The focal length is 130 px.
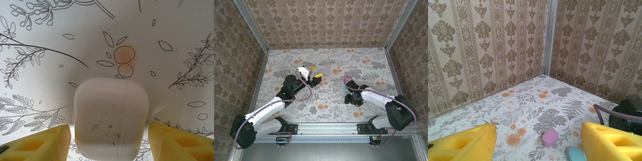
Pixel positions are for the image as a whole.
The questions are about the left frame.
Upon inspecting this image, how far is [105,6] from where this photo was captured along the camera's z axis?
0.07 m

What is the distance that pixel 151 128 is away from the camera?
0.291 feet

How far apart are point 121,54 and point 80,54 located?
0.03m

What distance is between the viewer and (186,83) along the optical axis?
0.269 feet

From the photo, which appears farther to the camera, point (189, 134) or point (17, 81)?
point (17, 81)

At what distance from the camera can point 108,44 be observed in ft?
0.26

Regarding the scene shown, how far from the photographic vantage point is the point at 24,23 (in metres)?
0.08

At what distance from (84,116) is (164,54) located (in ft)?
0.20

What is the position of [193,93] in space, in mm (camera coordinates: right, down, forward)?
(56, 9, 84)

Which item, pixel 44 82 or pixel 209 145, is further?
pixel 44 82

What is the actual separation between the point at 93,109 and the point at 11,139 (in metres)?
0.09

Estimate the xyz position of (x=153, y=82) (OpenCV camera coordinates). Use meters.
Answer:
(0.029, 0.001, 0.083)

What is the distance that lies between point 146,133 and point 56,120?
0.07 metres

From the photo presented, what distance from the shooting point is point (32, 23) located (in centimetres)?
7.8

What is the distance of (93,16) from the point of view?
74 millimetres

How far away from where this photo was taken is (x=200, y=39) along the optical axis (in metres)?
0.07

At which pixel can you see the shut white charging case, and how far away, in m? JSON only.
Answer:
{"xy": [110, 114], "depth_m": 0.079}
